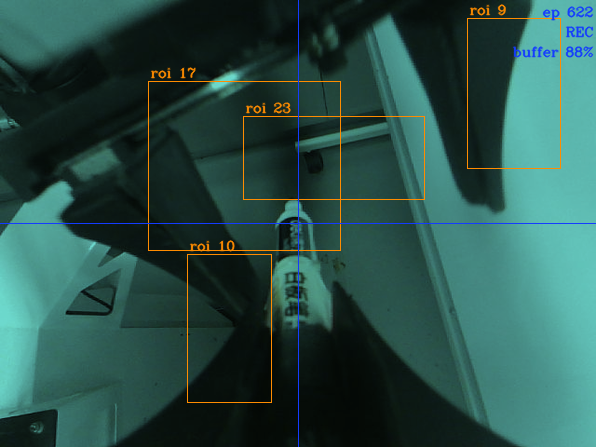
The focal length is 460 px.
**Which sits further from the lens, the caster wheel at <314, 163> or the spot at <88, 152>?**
the caster wheel at <314, 163>

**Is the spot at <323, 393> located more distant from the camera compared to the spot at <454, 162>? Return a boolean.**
false

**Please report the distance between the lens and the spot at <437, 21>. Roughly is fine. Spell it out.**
one hundred sixteen millimetres

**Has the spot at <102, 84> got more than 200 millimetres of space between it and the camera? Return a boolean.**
false

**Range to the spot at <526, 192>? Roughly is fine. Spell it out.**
three hundred forty-six millimetres

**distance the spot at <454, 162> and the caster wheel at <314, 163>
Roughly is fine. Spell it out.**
one thousand one hundred seventy-four millimetres

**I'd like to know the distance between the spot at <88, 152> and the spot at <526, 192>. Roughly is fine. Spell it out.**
three hundred fourteen millimetres

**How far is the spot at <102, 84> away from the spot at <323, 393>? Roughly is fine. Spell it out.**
ninety-seven millimetres

